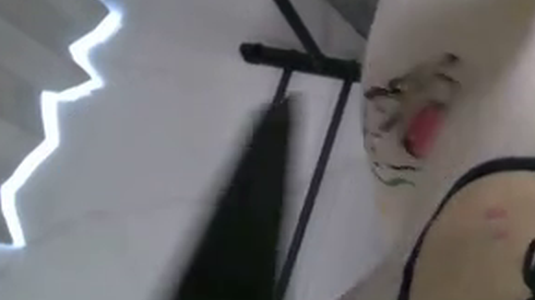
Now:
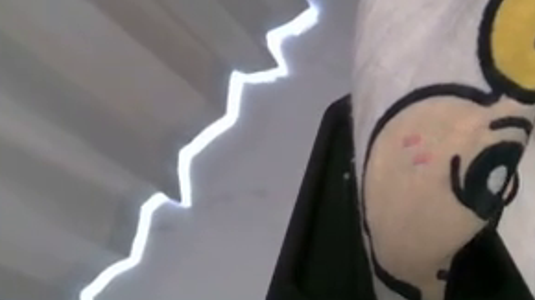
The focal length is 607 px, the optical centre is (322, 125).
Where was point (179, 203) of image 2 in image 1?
[11, 244]
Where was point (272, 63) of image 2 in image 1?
[83, 76]
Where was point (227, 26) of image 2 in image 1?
[26, 46]
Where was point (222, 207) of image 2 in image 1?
[61, 236]
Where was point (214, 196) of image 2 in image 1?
[50, 227]
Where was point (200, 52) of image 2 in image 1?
[0, 79]
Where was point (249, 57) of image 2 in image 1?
[57, 74]
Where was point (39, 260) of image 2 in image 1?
out of view
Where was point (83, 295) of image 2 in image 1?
out of view
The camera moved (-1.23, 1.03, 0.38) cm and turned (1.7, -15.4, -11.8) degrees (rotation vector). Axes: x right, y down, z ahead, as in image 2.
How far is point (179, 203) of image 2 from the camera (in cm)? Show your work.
Match in image 1: (11, 244)
Lens distortion: small
With the camera's turn undone = (11, 244) rotated by (-1.7, 15.4, 11.8) degrees = (177, 206)
Shift in y = 206 − 203 = 3 px, too small to triangulate
Depth ≈ 148.5 cm
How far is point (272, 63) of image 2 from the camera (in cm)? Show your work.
Match in image 1: (83, 76)
Lens distortion: small
With the camera's turn undone = (83, 76) rotated by (-1.7, 15.4, 11.8) degrees = (269, 68)
Shift in y = 68 − 63 = 5 px, too small to triangulate
Depth ≈ 158.9 cm
